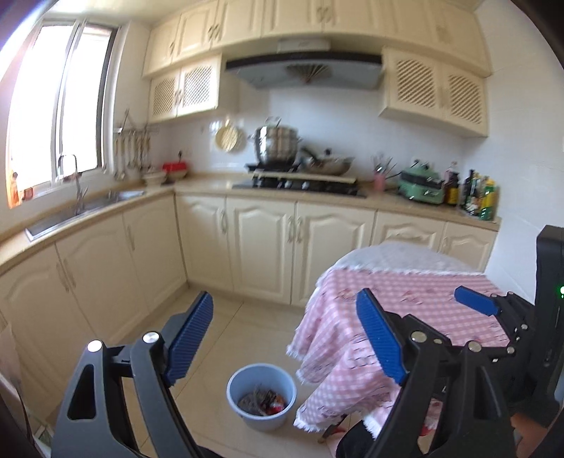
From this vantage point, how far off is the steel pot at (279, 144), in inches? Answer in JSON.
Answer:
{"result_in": 48.6}
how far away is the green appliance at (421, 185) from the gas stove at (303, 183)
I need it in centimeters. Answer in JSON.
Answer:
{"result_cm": 66.3}
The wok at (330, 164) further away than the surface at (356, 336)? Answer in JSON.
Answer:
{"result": true}
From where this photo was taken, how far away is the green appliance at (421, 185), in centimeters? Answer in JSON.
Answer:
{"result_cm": 98.4}
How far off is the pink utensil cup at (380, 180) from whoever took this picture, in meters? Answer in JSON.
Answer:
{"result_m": 1.297}
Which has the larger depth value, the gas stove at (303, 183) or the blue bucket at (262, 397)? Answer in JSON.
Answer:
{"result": "gas stove"}
